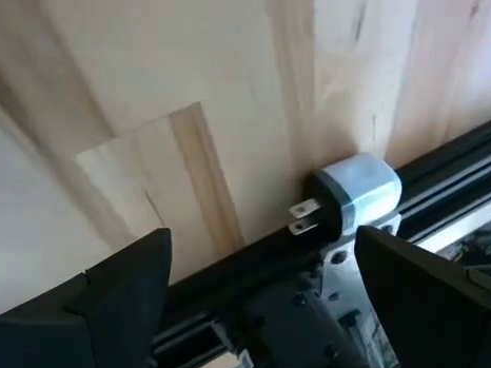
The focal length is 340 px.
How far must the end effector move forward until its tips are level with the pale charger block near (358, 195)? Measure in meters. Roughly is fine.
0.04 meters ahead.
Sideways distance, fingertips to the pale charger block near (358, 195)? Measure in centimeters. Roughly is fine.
Probably 4 centimeters right.
